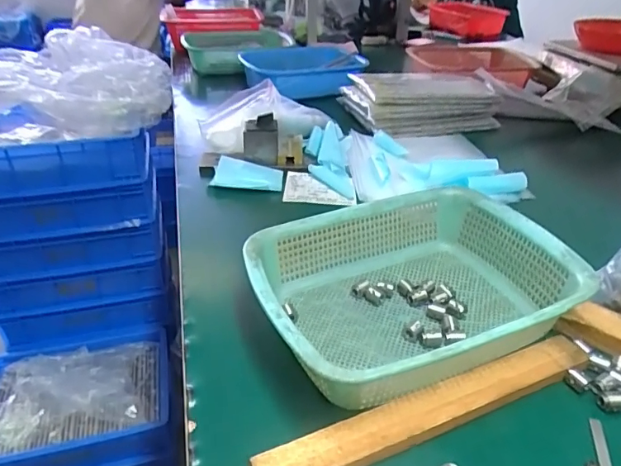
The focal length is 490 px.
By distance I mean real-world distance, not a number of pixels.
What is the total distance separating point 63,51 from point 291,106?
69.6 cm

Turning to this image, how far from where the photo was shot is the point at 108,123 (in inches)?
39.39

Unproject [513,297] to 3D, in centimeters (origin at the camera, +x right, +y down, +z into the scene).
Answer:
(22.1, 7.0, 52.8)

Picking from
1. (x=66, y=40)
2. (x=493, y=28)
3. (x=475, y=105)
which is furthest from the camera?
(x=493, y=28)

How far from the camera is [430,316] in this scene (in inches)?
20.09

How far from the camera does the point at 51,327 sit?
1.16 m

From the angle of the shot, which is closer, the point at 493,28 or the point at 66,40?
the point at 66,40

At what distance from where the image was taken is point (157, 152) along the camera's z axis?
5.699 ft

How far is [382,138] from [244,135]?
0.881ft

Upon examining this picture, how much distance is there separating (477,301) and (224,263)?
0.42m

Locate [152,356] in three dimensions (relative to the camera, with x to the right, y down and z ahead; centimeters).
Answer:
(-38.5, 30.0, 118.0)

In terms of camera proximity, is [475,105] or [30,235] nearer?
[475,105]

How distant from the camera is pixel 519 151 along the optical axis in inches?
41.34

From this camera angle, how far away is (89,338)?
3.901 ft

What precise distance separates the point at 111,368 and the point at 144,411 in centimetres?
16.3

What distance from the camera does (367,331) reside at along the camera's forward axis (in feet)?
1.63

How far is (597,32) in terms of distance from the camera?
105.7cm

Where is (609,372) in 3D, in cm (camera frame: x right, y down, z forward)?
(27.3, 12.7, 44.2)

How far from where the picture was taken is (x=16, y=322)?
1125 mm

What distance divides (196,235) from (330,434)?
464 mm

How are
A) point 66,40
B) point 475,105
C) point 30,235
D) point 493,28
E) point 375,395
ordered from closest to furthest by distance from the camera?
point 375,395, point 475,105, point 30,235, point 66,40, point 493,28

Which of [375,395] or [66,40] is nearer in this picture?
[375,395]

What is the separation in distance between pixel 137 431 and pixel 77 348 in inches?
11.80
